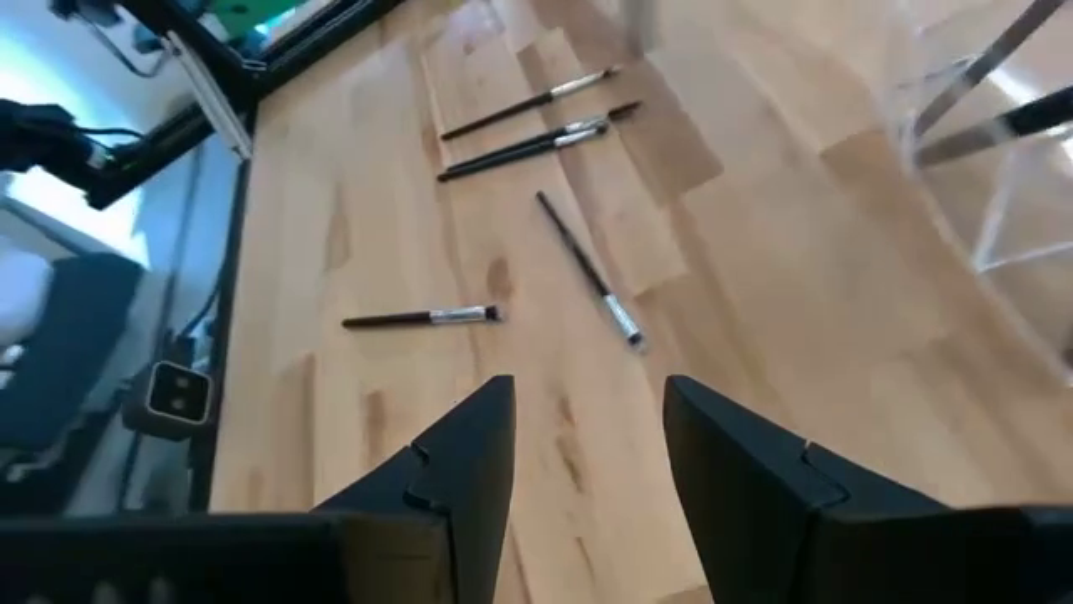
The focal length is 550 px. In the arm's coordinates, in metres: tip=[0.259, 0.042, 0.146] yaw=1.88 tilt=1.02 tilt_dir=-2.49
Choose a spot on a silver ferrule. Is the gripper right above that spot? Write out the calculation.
Silver ferrule: pixel (460, 316)
Spot straight below the gripper: (754, 527)
Gap right in the picture ≈ -0.153 m
Gap up in the picture ≈ 0.137 m
Picture right, in the arm's axes = (cos(yaw), sin(yaw)) = (cos(1.88), sin(1.88)) = (-0.304, 0.953)
Picture up, in the arm's axes = (-sin(yaw), cos(yaw)) = (-0.953, -0.304)
Move = gap right * picture right + gap up * picture up = -0.153 * (-0.304, 0.953) + 0.137 * (-0.953, -0.304) = (-0.084, -0.187) m
New position = tip + move = (0.259, 0.042) + (-0.084, -0.187) = (0.175, -0.145) m
Length of the move = sqrt((-0.084)^2 + (-0.187)^2) = 0.205 m
Lined up (within 0.02 m)? 0.205 >= 0.02, so no
